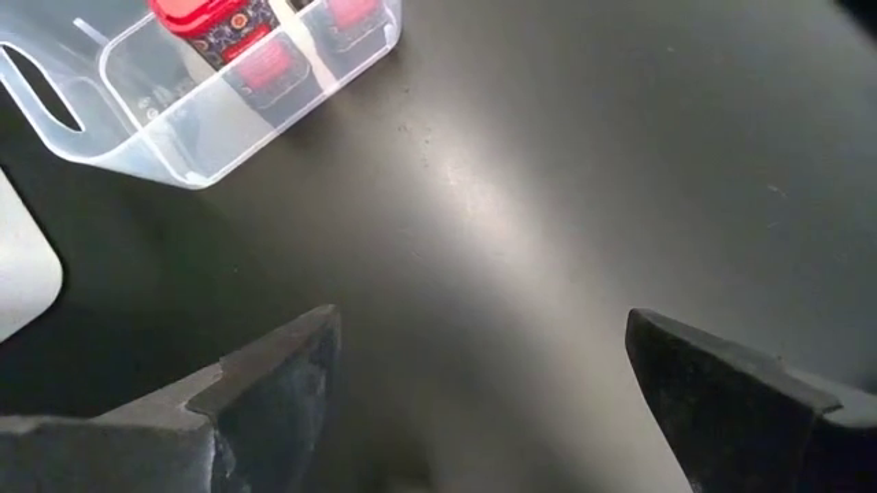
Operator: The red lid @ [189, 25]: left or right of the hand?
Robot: Left!
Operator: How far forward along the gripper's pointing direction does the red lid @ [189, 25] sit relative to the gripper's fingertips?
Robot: Roughly 12 cm.
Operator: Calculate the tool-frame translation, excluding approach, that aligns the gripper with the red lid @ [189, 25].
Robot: Left by 12 cm, up by 8 cm.
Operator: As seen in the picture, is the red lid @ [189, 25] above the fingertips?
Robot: Yes.
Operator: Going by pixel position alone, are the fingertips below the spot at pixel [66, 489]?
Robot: No.
